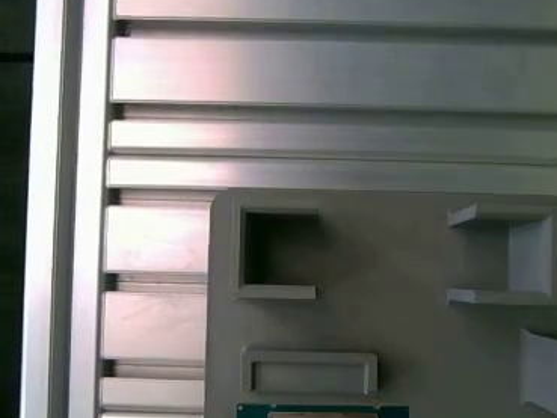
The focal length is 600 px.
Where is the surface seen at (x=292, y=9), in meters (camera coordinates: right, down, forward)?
(0.007, -0.093, 0.287)

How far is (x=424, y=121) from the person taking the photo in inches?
11.09

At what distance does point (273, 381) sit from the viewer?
0.830 ft

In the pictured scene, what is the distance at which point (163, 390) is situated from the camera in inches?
10.68

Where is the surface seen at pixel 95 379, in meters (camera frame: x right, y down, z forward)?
(-0.084, 0.079, 0.273)

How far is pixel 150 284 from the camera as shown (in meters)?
0.279

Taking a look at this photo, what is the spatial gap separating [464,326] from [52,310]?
188 mm

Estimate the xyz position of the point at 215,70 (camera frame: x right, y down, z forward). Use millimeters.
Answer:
(-29, -64, 286)

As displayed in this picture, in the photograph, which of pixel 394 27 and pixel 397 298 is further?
pixel 394 27

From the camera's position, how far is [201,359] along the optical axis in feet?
0.892

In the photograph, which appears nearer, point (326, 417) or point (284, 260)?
point (326, 417)

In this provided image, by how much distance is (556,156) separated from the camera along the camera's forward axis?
0.278m

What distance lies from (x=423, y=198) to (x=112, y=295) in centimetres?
14.9

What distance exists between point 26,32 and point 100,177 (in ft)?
3.398

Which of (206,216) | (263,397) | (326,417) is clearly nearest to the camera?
(326,417)

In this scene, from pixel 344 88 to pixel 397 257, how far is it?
8.2cm

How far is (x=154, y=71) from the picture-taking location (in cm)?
28.6

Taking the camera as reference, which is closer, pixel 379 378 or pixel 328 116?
pixel 379 378

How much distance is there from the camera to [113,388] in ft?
0.893

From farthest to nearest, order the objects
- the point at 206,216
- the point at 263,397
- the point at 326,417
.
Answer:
the point at 206,216 → the point at 263,397 → the point at 326,417

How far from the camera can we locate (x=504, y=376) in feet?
0.857

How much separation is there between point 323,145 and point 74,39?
12.8 cm

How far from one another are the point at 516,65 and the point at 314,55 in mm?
94
